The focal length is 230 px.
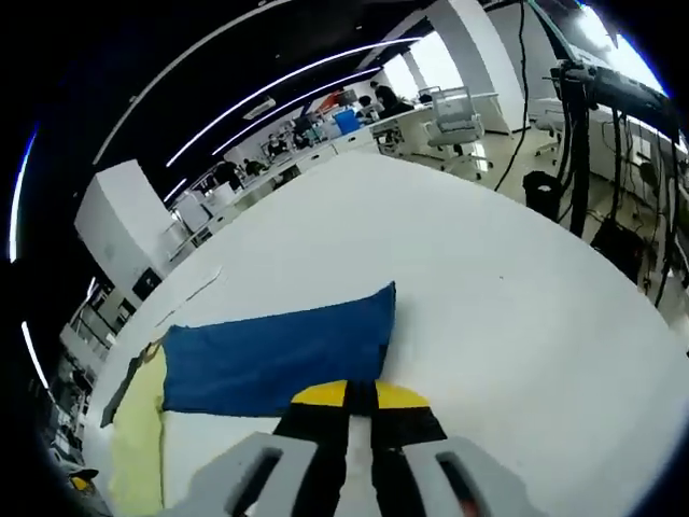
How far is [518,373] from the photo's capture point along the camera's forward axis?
105mm

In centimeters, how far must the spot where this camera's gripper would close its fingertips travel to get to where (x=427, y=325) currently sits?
5.7

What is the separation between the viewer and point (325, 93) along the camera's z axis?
475.0cm

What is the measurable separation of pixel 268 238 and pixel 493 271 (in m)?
0.46

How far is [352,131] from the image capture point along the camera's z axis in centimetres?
204.1

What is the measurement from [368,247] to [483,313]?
0.16 metres

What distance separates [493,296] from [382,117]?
2519mm

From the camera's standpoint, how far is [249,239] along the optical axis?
0.57m

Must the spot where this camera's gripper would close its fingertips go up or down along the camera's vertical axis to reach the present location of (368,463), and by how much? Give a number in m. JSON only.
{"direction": "down", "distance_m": 0.059}

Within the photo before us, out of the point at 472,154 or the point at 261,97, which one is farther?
the point at 261,97

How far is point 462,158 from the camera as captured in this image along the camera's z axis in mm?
1980

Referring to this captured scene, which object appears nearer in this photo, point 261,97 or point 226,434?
point 226,434

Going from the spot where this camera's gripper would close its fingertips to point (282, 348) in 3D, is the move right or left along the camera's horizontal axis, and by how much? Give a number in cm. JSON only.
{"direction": "left", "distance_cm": 8.3}

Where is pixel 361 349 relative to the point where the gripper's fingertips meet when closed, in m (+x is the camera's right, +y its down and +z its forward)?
(-0.008, 0.001, 0.040)

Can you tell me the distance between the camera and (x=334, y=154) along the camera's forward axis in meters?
1.98

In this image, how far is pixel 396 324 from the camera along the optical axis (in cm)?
17.6

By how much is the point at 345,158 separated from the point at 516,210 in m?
0.81

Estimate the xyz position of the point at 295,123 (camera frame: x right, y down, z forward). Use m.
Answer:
(-1.535, -3.818, 4.589)

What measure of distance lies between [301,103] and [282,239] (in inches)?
258.42

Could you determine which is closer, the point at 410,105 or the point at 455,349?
the point at 455,349

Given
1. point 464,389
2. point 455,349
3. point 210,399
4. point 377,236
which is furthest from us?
point 377,236

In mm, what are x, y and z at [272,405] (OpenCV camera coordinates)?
(-70, 108, 159)

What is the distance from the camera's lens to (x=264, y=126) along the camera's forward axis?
494.6 centimetres

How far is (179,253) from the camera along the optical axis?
7.245 feet

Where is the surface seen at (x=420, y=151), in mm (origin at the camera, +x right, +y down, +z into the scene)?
(940, -1851, 2912)

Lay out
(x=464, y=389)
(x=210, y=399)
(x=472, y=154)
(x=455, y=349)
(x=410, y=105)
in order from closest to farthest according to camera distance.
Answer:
(x=464, y=389)
(x=455, y=349)
(x=210, y=399)
(x=410, y=105)
(x=472, y=154)

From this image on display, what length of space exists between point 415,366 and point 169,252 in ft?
10.45
